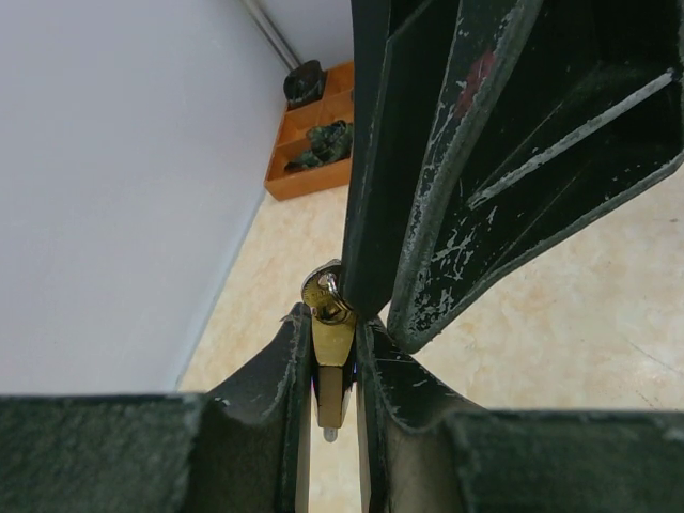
| camera depth of pixel (164,210) (m) | 0.720 |
| camera depth of pixel (312,130) (m) | 0.744 |
| camera depth of pixel (260,480) (m) | 0.054 |
| camera depth of pixel (642,221) (m) | 0.493 |
| camera depth of pixel (516,374) (m) | 0.479 |
| camera depth of pixel (133,442) (m) | 0.032 |
| pixel (166,364) camera range (m) | 0.735 |
